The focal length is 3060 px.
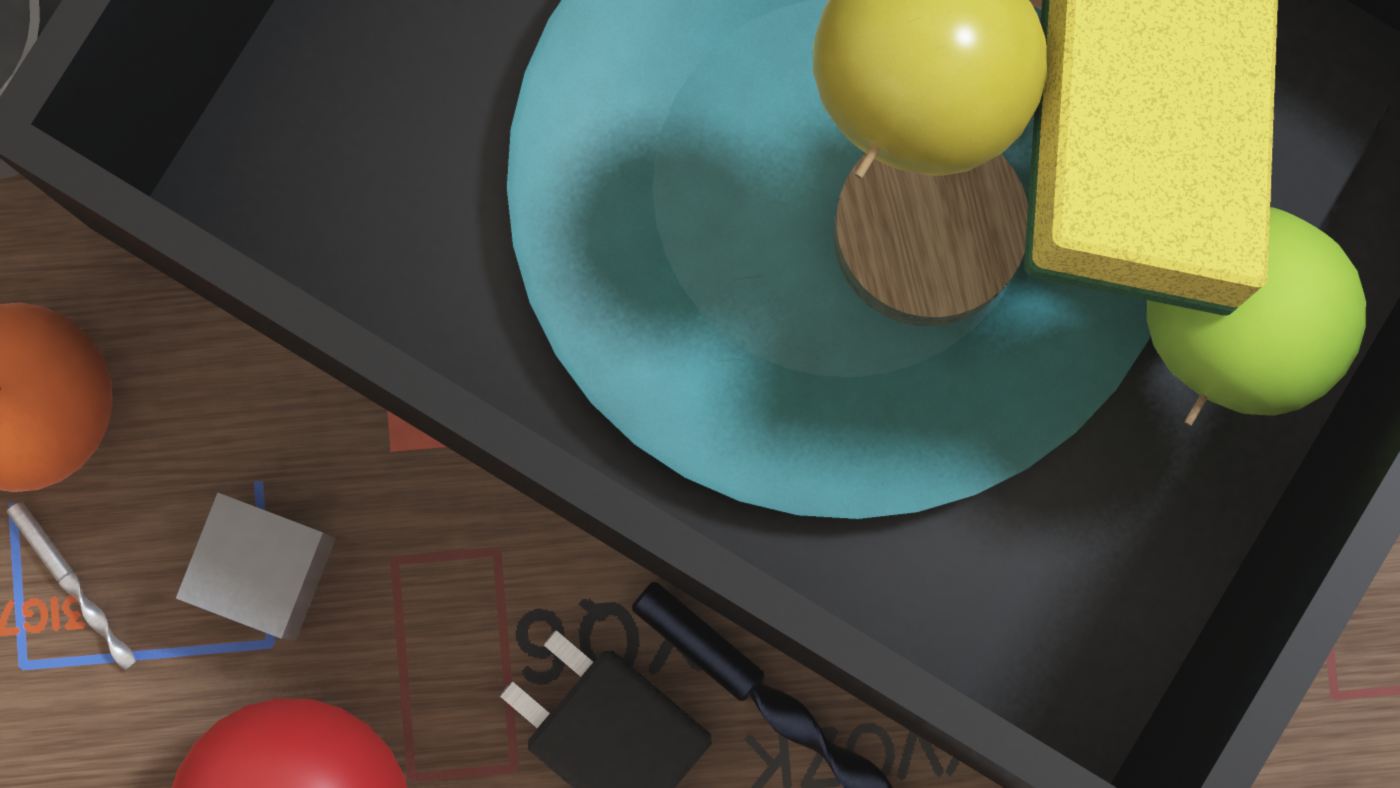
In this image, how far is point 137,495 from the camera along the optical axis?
1025 mm

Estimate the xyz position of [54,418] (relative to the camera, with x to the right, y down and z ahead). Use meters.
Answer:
(-0.206, 0.008, 0.976)

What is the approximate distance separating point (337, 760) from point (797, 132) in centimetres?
26.1

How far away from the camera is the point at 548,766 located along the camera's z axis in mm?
995

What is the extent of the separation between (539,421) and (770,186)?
0.111 metres

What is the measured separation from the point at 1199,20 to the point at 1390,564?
0.743 feet

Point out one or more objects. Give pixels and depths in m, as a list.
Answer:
- plate [745, 286]: 1.026 m

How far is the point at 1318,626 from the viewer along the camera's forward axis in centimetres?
85.2

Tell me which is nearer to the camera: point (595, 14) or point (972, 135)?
point (972, 135)

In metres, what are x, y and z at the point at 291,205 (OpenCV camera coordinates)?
(-0.138, -0.064, 1.032)

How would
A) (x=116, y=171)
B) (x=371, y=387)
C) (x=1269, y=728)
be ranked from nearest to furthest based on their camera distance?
(x=1269, y=728) < (x=371, y=387) < (x=116, y=171)

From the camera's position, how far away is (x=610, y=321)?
1.015 m

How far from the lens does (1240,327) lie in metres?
0.897

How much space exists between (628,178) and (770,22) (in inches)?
2.84

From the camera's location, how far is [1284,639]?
858 mm

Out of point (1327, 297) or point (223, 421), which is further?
point (223, 421)

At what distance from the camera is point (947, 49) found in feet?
2.824

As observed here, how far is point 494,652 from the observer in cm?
102.0
